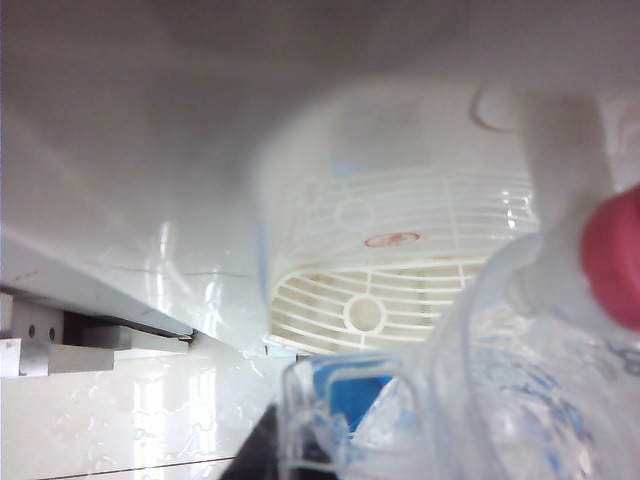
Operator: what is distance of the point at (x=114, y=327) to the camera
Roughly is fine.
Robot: About 46 centimeters.
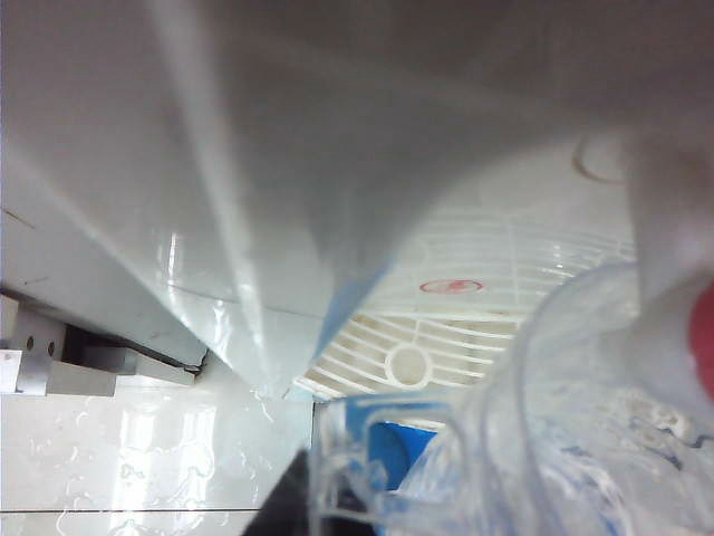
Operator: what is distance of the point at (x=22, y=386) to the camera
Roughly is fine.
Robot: About 27 centimeters.
